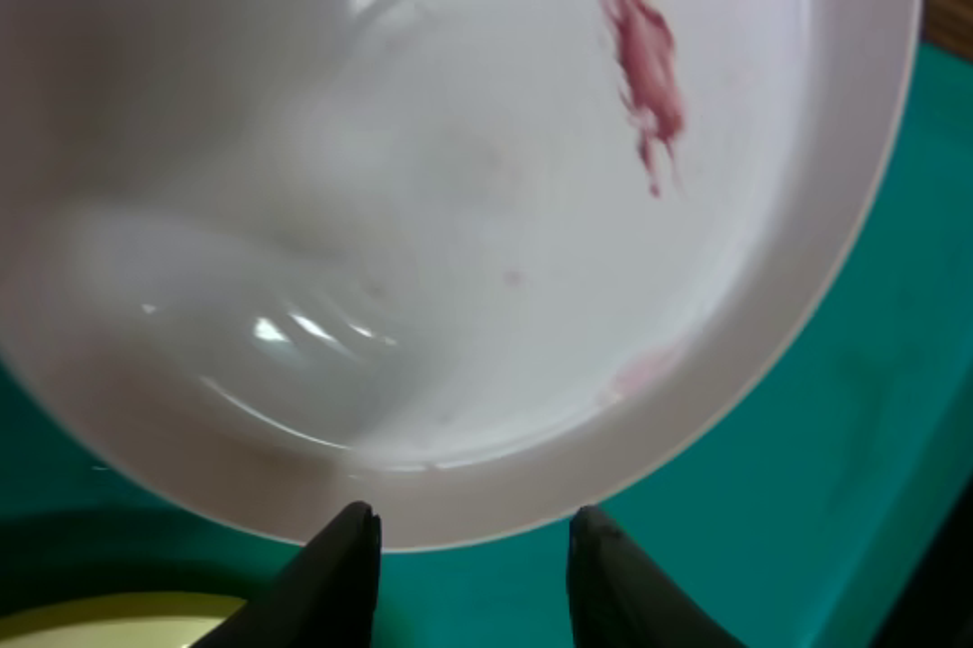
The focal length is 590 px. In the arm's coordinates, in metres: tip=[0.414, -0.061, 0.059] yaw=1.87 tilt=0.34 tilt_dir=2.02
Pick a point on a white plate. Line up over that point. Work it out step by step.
White plate: pixel (438, 270)
Going straight down, the gripper lands at: (394, 373)
Gap right in the image ~ 0.011 m
Gap up in the image ~ 0.026 m
Image right, in the arm's axes = (cos(yaw), sin(yaw)) = (cos(1.87), sin(1.87)) = (-0.295, 0.956)
Image up, in the arm's axes = (-sin(yaw), cos(yaw)) = (-0.956, -0.295)
Move = gap right * image right + gap up * image up = 0.011 * (-0.295, 0.956) + 0.026 * (-0.956, -0.295) = (-0.028, 0.003) m
New position = tip + move = (0.414, -0.061) + (-0.028, 0.003) = (0.386, -0.058) m
Distance to move = sqrt((-0.028)**2 + 0.003**2) = 0.028 m
Lined up to begin with (within 0.02 m)? 0.028 >= 0.02, so no
